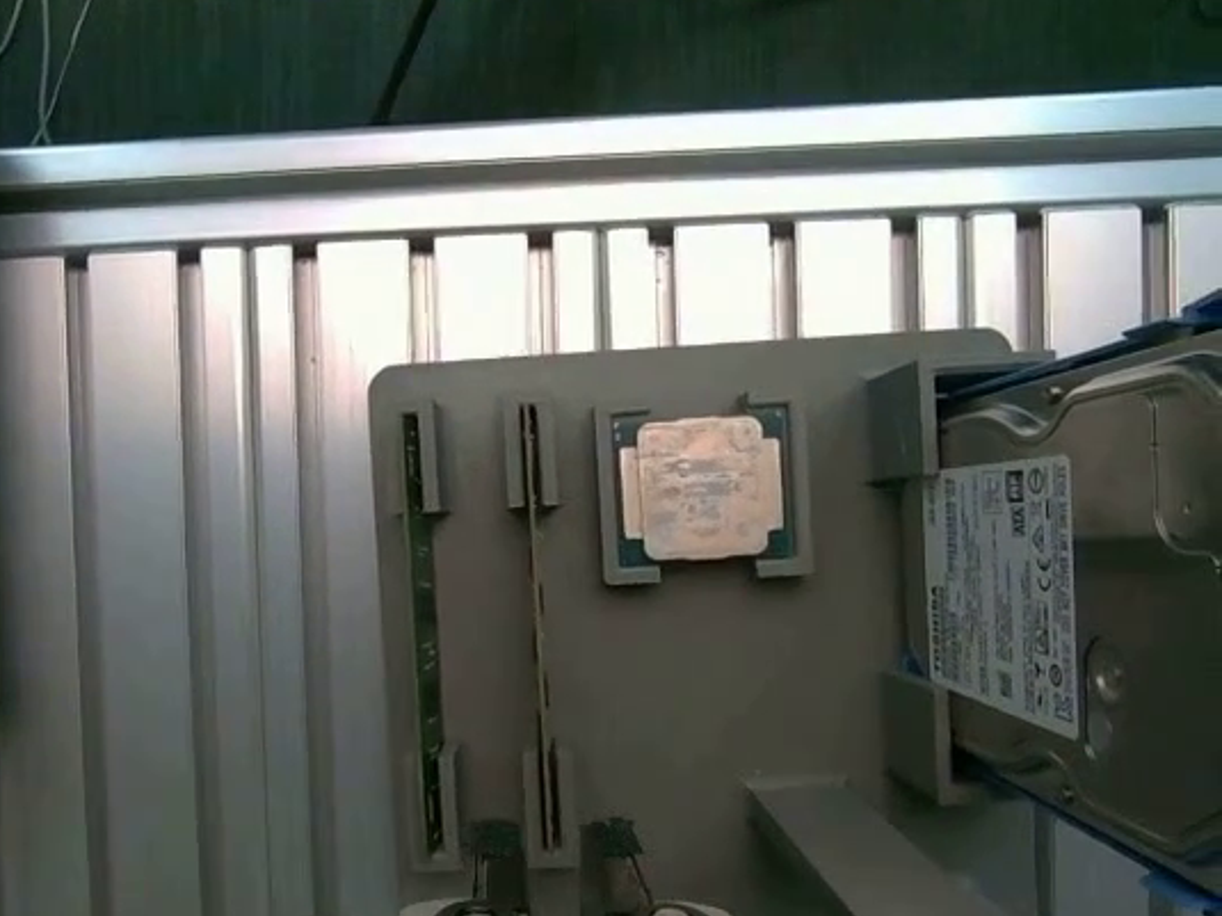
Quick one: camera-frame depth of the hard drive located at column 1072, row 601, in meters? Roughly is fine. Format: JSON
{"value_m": 0.19}
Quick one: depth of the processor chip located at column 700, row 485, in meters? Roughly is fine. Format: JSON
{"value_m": 0.28}
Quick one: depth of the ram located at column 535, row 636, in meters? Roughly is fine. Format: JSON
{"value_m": 0.29}
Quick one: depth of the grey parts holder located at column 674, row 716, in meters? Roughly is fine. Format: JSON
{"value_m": 0.29}
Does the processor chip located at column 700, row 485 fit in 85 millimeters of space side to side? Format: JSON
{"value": true}
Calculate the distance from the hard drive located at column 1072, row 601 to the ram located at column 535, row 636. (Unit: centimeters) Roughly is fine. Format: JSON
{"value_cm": 15}
